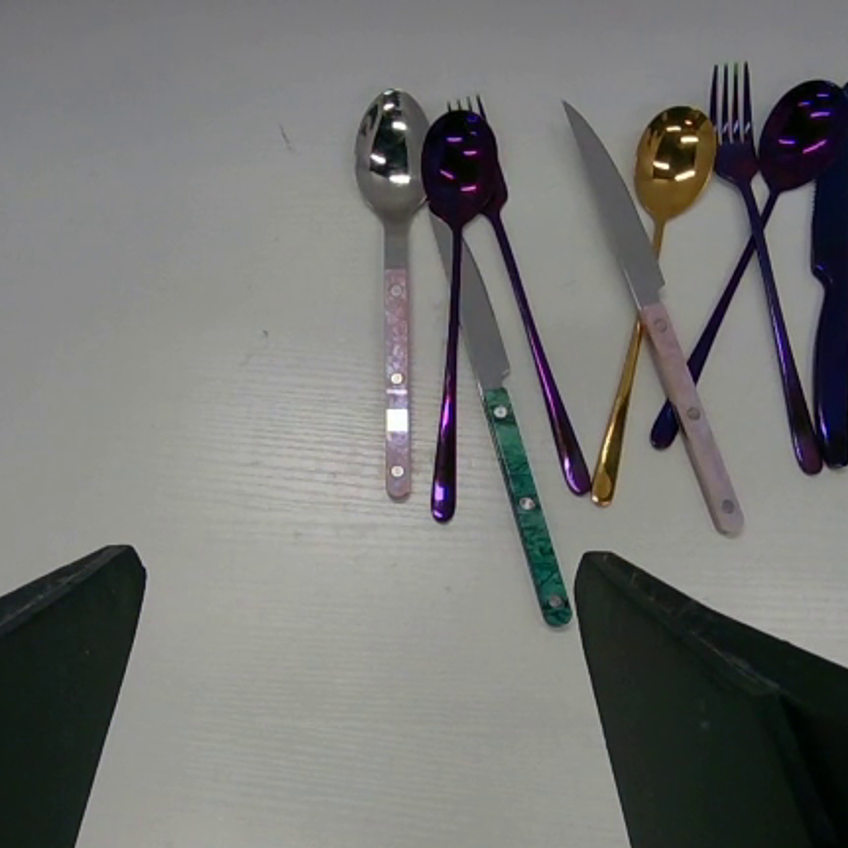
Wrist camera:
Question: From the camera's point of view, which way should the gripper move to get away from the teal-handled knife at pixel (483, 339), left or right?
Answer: left

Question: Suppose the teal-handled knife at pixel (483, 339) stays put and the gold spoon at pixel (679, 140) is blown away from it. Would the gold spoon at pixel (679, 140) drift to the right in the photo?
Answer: yes

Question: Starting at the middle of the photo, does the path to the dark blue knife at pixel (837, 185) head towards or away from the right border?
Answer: towards

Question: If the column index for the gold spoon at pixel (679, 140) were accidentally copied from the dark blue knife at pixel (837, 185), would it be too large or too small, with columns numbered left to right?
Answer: too large

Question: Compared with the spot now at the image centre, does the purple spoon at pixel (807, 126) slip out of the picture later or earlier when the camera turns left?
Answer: earlier

